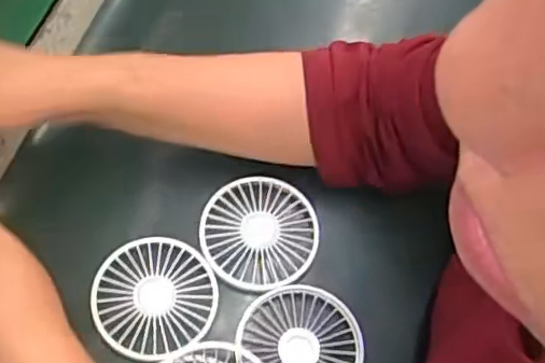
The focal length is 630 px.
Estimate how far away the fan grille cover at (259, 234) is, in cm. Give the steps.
Edges: (199, 234), (319, 234)
Physical span ≈ 9.0 cm
Span in the image = 319 - 199 = 120 px
Depth = focal length · physical span / span in the image = 630 · 9.0 / 120 = 47.2 cm
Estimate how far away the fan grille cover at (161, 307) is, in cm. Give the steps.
Edges: (89, 299), (218, 299)
Physical span ≈ 9.1 cm
Span in the image = 218 - 89 = 129 px
Depth = focal length · physical span / span in the image = 630 · 9.1 / 129 = 44.4 cm
